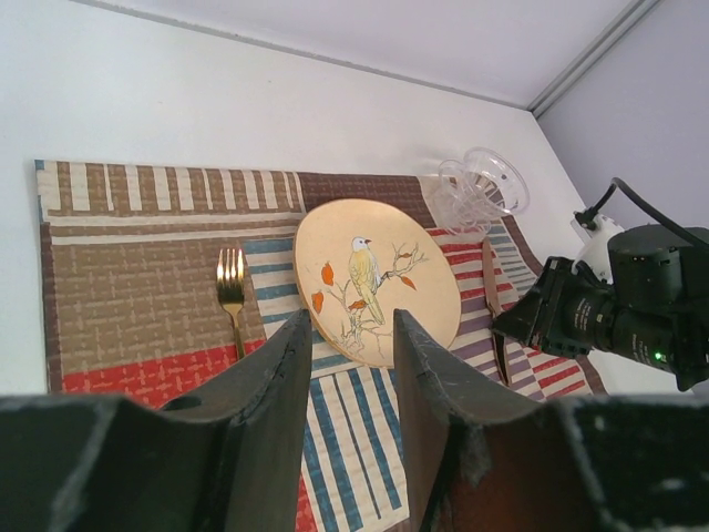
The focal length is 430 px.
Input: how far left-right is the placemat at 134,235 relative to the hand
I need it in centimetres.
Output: I'd say 19 centimetres left.
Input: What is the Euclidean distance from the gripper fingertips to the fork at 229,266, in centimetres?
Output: 28 centimetres in a straight line.
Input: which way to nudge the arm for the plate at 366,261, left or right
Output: From what I can see, right.
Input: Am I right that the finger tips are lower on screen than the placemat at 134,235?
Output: Yes.
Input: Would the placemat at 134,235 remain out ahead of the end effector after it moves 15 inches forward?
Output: no
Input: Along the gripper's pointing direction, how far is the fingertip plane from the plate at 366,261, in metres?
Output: 0.23 metres in the pointing direction.
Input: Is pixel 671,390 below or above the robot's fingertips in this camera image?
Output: In the camera image, pixel 671,390 is below the robot's fingertips.
